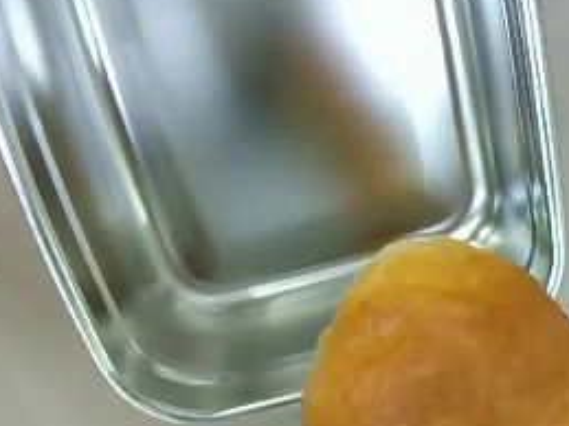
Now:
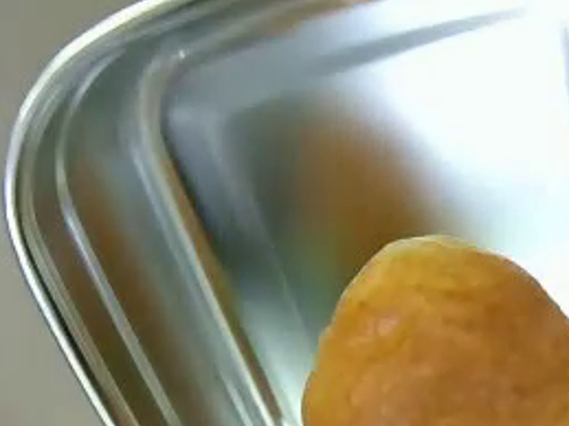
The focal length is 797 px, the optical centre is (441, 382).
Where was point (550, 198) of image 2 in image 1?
out of view
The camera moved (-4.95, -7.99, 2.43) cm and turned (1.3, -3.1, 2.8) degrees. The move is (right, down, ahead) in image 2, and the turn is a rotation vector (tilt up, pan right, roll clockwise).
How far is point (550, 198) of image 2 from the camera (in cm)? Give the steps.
In image 1: out of view, so can't triangulate
Depth by eye: about 17.3 cm
